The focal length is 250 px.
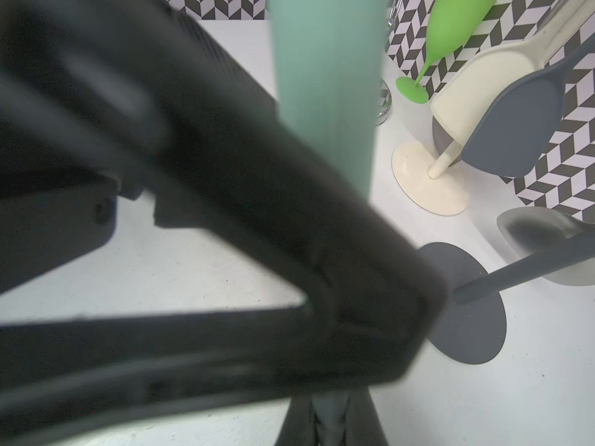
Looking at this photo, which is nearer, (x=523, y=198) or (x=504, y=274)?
(x=504, y=274)

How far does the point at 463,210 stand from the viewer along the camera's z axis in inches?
15.49

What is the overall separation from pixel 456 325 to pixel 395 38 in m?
0.56

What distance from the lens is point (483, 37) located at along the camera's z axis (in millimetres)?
416

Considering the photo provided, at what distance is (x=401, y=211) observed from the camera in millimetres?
360

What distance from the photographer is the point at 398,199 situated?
0.37 m

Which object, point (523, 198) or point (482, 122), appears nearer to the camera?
point (482, 122)

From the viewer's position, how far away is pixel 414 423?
228 mm

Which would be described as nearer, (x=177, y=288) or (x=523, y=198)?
(x=177, y=288)

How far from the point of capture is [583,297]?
0.38 metres

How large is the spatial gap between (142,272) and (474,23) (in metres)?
0.56

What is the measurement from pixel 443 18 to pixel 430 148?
184 millimetres

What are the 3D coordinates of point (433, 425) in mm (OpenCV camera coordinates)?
(132, 183, 232)

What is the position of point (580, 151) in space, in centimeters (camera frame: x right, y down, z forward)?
(42.0, -10.0, 35.4)

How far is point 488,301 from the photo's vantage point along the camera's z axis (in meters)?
0.32

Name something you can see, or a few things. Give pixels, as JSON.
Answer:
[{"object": "handle", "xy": [326, 77]}]

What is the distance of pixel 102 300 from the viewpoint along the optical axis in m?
0.22

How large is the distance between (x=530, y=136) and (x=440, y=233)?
14.8 cm
